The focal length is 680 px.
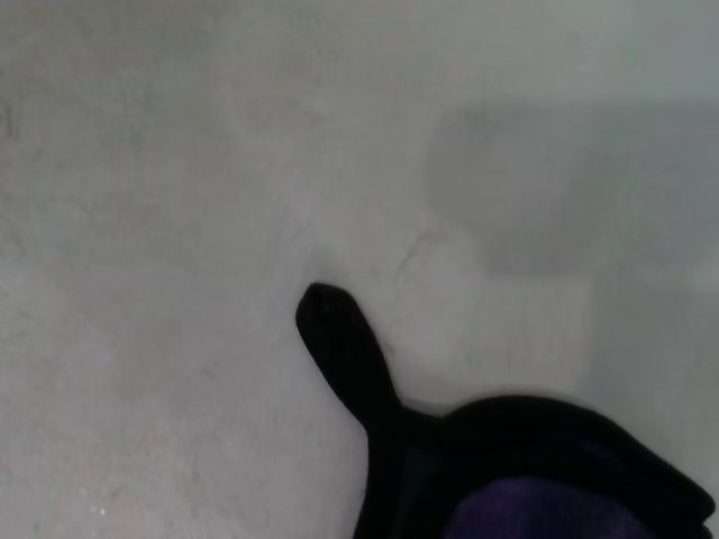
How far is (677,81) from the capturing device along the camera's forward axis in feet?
0.670

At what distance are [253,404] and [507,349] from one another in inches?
2.75

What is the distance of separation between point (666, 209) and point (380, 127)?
0.284 ft

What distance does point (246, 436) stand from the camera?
175 mm

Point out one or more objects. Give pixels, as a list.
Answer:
- rag (529, 500)

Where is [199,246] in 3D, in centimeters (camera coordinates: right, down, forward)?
(-4.4, -0.6, 17.9)

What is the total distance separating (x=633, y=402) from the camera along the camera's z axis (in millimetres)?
190

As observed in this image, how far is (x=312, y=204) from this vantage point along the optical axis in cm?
18.4

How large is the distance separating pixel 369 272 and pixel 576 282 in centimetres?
5.9

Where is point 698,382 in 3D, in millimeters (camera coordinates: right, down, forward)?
(93, 31, 193)

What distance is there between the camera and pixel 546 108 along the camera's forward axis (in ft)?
0.647

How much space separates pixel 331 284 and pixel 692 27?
0.135 m

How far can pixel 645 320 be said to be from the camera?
0.193m

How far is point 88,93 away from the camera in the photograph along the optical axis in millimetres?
179

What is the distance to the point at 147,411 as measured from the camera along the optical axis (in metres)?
0.172
